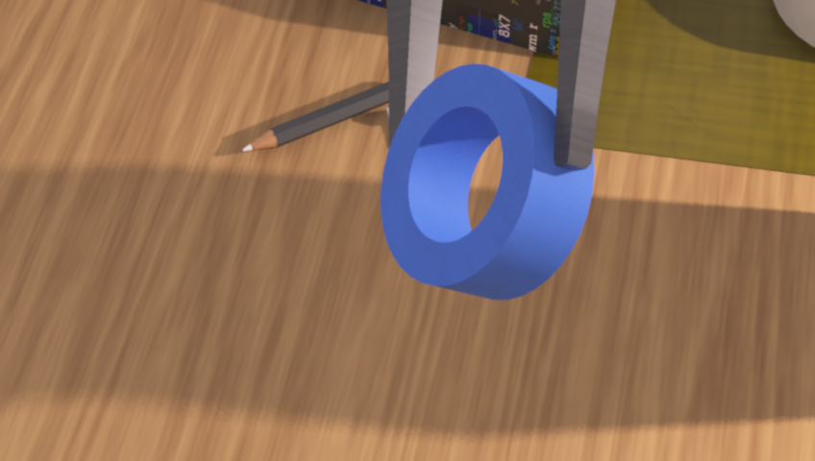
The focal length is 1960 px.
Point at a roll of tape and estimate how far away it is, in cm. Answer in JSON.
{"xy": [443, 172], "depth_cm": 46.9}
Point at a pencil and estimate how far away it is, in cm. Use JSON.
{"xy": [322, 118], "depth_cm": 91.7}
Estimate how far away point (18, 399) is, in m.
0.82
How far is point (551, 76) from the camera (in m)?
0.95
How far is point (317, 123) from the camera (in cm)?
91.7
